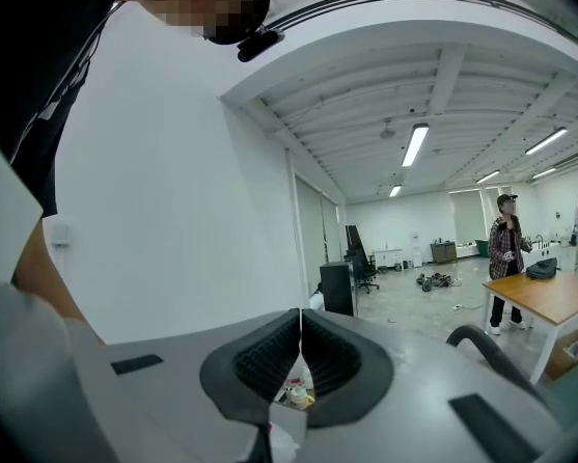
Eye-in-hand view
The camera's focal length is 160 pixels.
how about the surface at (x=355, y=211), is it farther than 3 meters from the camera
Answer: Yes
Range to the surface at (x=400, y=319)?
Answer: Around 1.92 meters.
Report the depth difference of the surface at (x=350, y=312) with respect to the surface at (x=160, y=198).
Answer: The surface at (x=350, y=312) sits 1.16 meters further back.
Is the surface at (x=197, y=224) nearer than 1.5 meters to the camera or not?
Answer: Yes
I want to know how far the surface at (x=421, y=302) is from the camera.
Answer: About 2.20 meters from the camera.
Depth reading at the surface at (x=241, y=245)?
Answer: About 1.15 meters from the camera.
